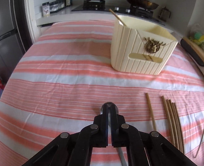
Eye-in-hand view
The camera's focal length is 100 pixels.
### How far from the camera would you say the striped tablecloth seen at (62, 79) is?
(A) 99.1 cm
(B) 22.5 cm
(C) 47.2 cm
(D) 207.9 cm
(B)

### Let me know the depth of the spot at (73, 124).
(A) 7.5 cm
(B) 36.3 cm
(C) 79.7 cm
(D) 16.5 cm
(D)

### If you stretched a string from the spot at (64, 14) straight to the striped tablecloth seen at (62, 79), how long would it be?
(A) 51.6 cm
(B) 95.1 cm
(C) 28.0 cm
(A)

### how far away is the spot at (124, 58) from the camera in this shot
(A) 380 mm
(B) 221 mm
(B)

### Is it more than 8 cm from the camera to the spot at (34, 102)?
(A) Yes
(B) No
(A)

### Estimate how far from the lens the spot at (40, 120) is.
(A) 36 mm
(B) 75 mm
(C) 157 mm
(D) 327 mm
(C)

